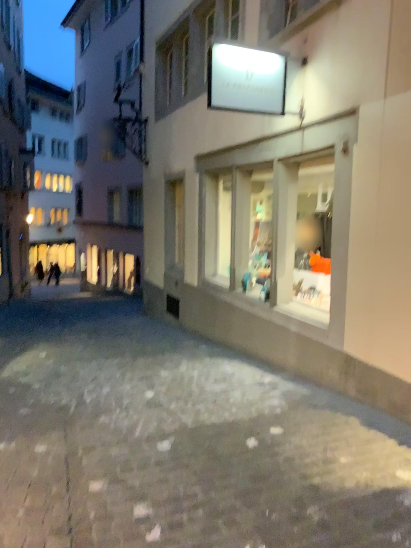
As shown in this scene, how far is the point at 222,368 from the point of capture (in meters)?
4.97

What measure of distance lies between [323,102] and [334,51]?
436 mm

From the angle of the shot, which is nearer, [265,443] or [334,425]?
[265,443]

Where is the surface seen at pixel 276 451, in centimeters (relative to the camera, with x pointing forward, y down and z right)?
(289, 116, 45)

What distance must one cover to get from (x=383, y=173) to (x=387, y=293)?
3.03 ft

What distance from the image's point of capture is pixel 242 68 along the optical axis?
4.18 meters

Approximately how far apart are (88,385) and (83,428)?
1068 millimetres

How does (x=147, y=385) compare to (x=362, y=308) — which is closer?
(x=362, y=308)

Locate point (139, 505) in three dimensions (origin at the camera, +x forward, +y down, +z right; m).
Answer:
(2.35, 1.22, -0.34)

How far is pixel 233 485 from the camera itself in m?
2.50

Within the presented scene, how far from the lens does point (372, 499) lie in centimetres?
232

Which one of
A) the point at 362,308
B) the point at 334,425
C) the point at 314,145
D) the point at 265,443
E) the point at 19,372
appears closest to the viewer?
the point at 265,443

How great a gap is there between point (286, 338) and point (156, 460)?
2511 mm

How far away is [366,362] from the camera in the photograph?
377cm

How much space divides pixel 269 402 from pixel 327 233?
5.68 feet

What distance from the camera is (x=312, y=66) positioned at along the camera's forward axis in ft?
14.4

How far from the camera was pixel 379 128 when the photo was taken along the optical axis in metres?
3.56

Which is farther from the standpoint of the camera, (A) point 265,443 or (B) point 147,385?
(B) point 147,385

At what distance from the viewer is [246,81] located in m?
4.21

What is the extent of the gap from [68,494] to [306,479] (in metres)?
1.30

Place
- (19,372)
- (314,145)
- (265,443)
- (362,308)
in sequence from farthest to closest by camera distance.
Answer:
1. (19,372)
2. (314,145)
3. (362,308)
4. (265,443)

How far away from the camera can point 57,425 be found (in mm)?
3430

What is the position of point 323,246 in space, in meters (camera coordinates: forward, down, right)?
(4.57, -0.22, 1.19)
